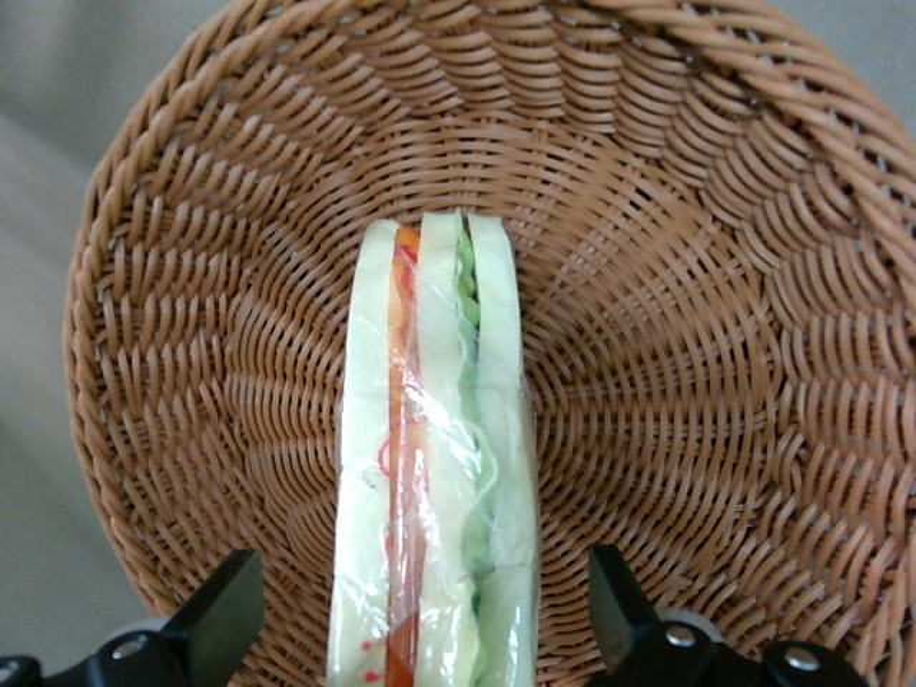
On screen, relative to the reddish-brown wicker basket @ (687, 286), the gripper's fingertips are lower.
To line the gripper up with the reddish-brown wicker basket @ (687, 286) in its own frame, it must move 7 cm up.
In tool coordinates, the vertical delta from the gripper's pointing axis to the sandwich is 3 cm up.
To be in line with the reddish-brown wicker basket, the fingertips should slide 9 cm to the right.
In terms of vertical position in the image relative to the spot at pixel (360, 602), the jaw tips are further up.
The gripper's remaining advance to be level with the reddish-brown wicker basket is 4 cm.
